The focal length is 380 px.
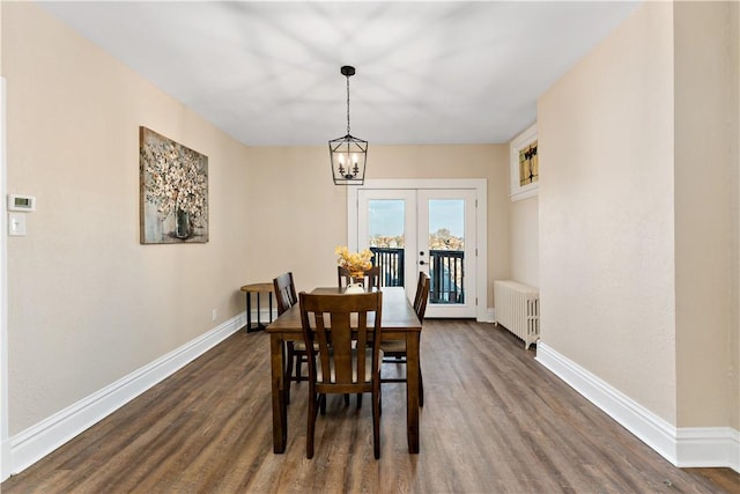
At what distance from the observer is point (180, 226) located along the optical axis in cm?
371

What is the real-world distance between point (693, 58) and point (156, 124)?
12.7 feet

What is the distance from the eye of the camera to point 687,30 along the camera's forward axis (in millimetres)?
2006

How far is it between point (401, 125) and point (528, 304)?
2.56 meters

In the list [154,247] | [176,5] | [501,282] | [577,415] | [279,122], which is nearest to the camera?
[176,5]

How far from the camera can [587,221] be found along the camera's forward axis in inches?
113

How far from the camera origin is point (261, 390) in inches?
121

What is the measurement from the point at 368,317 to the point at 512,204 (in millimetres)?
3715

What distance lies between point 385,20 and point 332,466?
2629mm

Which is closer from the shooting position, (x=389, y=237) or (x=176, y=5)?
(x=176, y=5)

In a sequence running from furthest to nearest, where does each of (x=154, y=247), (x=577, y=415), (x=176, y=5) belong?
(x=154, y=247) → (x=577, y=415) → (x=176, y=5)

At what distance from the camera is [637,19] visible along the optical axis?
2.28 metres

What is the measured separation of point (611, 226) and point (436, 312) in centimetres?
325

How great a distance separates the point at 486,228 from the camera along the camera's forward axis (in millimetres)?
5480

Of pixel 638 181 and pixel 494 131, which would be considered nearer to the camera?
pixel 638 181

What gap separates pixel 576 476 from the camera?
76.6 inches

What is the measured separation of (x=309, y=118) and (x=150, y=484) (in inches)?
140

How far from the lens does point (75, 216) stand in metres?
2.46

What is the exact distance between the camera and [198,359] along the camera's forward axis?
3.90m

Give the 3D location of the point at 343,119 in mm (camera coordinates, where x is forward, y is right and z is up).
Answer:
(4293, -297, 1451)

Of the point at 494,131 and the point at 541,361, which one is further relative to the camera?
the point at 494,131

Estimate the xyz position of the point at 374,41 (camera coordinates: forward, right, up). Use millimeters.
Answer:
(2572, 28, 1407)

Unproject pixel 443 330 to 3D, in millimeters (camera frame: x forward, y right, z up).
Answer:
(5012, 978, -1109)
